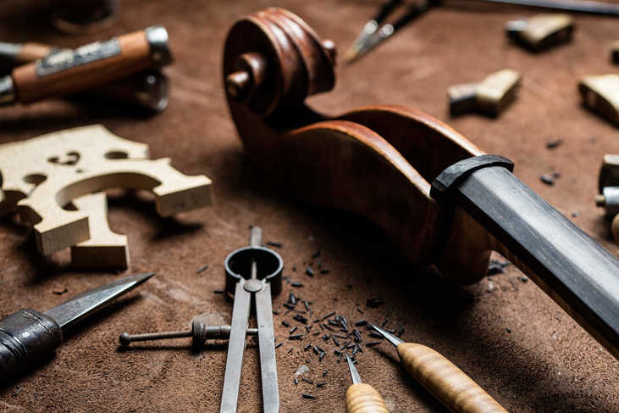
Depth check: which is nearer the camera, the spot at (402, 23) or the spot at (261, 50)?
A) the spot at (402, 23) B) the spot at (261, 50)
B) the spot at (261, 50)
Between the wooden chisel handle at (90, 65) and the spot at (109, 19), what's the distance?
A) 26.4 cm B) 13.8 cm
B) 13.8 cm
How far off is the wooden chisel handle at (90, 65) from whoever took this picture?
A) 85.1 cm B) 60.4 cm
A) 85.1 cm
